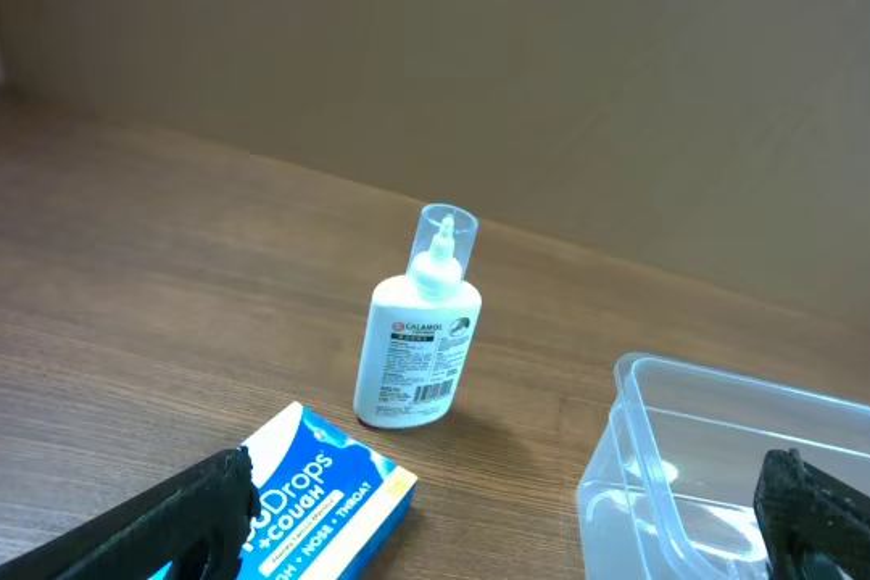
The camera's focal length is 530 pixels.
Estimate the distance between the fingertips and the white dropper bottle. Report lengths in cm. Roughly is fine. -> 19 centimeters.
